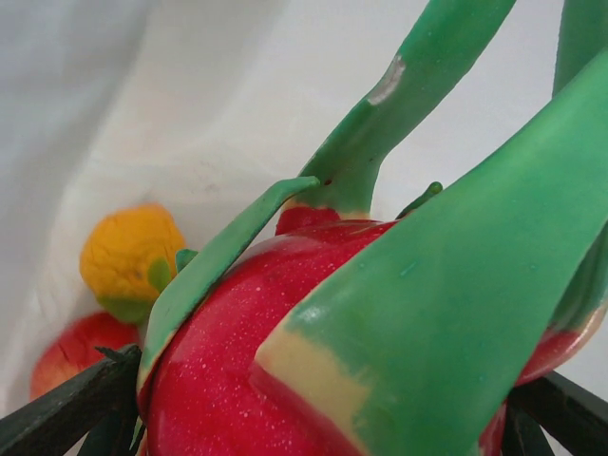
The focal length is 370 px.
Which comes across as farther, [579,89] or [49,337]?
[49,337]

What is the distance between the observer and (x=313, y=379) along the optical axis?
0.06 metres

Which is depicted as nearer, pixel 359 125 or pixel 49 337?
pixel 359 125

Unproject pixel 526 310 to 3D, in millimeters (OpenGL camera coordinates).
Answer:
(39, -15, -66)

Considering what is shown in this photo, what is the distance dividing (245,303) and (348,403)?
2.8cm

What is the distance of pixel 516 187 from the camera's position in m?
0.07

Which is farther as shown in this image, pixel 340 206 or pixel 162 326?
pixel 340 206

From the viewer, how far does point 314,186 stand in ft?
0.33

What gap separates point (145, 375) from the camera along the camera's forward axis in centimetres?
7.9

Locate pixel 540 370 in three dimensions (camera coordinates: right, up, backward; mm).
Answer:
(45, -28, -72)

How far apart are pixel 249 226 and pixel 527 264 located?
0.190 ft

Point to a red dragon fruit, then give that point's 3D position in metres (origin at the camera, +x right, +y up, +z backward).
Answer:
[266, 351], at (-0.008, -0.023, -0.068)

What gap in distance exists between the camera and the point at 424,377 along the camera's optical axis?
6.3 centimetres

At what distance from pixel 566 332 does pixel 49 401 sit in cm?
9.9

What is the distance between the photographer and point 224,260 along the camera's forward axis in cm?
8.5

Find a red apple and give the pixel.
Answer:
(71, 351)

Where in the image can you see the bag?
(142, 95)

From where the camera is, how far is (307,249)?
0.08 m

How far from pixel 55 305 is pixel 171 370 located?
8.89 inches

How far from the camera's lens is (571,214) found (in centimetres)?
6.7
